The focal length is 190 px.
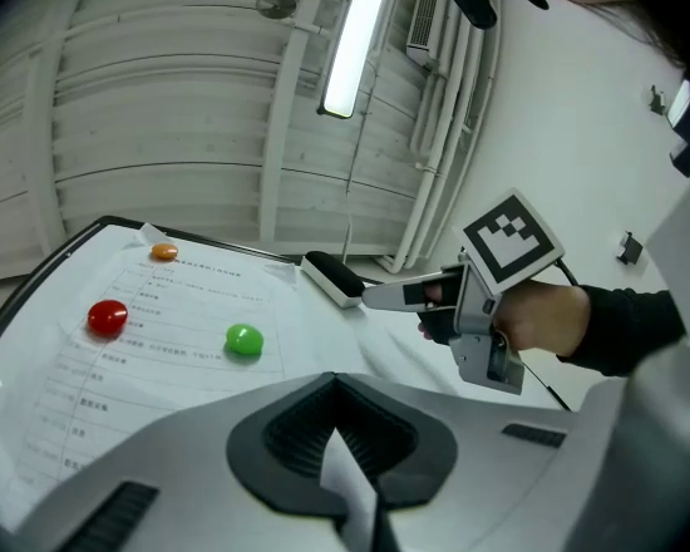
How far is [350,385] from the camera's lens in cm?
8.8

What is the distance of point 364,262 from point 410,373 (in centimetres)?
174.3

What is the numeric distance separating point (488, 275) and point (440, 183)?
5.583 ft

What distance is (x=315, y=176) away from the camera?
1.350m

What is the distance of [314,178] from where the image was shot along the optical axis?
135.6 centimetres

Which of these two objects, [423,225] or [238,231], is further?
[423,225]

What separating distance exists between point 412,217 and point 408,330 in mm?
1496

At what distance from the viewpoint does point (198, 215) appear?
1.064m

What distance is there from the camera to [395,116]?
1330 millimetres

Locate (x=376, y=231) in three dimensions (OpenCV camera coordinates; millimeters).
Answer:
(330, -459, 1915)

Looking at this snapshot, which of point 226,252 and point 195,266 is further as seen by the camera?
point 226,252

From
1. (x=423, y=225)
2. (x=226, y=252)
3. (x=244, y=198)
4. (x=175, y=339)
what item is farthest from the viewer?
(x=423, y=225)

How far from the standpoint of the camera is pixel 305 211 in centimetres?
145.9

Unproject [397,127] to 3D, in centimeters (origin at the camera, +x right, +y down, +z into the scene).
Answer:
(46.4, -129.3, 139.5)

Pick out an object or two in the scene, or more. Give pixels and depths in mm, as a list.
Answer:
- eraser (336, 277): 270 mm

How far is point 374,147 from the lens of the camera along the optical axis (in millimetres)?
1426

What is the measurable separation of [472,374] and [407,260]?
72.27 inches

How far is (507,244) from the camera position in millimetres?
113
